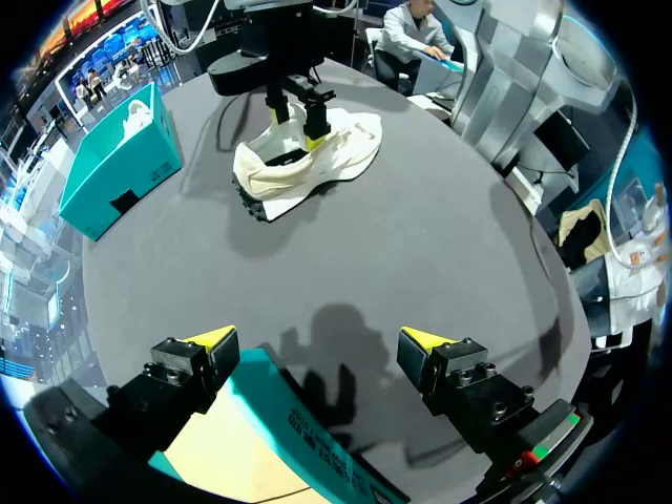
[request] Which of the spot at <246, 303> or the spot at <287, 395> is the shorter distance from the camera?
[reply] The spot at <287, 395>.
[request] The spot at <166, 126>: less than 10 cm from camera? Answer yes or no.
[reply] No.
[request] Estimate how far from the lens the spot at <368, 374> is. Roughly is fine.
[reply] 25 cm.
[request] What distance separates the spot at <427, 272> from the spot at <200, 318>? Roughly is fine.
[reply] 34 cm.
[request] The spot at <357, 405> further away than the spot at <427, 272>? Answer yes or no.
[reply] No.
[request] The spot at <200, 318> is how far from the camera? Roughly is fine.
[reply] 27 cm.
